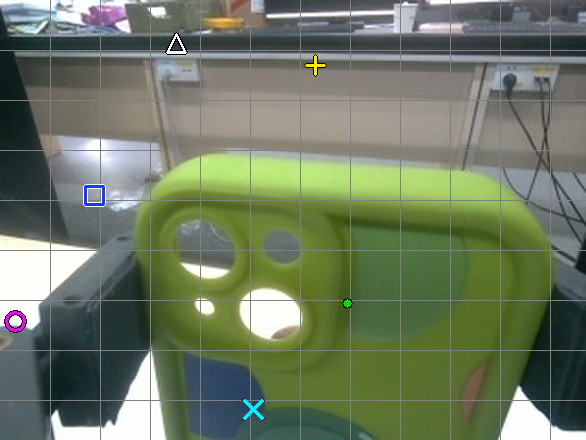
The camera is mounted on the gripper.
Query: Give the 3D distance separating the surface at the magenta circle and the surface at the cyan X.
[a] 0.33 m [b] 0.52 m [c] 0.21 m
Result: a
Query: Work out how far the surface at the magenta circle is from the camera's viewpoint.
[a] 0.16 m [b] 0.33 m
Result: b
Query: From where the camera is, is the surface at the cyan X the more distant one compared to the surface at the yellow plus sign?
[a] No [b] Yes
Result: a
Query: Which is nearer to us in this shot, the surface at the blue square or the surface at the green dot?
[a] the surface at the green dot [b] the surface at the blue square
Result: a
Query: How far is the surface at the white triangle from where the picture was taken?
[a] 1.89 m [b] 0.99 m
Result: b
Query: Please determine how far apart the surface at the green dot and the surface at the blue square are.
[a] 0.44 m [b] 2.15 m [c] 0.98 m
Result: b
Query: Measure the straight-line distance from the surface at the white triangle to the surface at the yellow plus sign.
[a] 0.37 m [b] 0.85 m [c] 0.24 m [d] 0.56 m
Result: d
